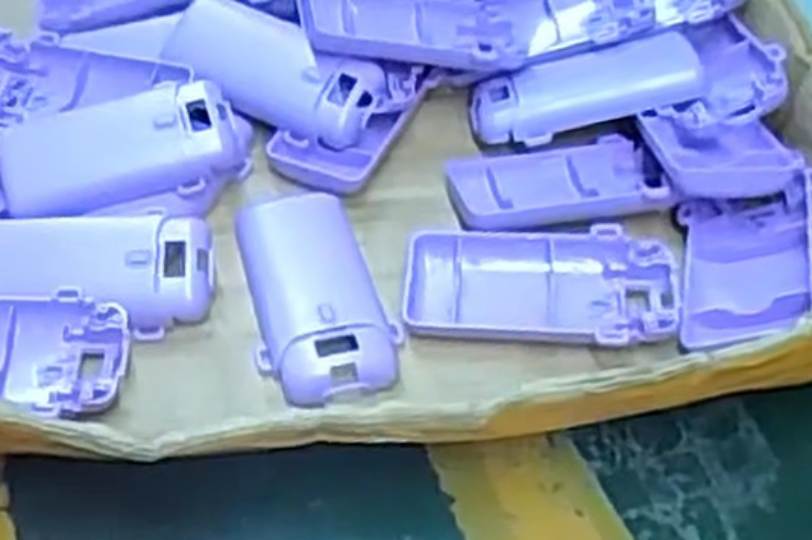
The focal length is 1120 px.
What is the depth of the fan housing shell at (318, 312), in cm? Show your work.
Endpoints: (297, 195), (332, 401)
Real span ≈ 7.6 cm
Span in pixels = √((332 − 297)² + (401 − 195)²) = 209 px
Distance from the camera = focal length × real span / span in pixels = 1120 × 7.6 / 209 = 40.7 cm
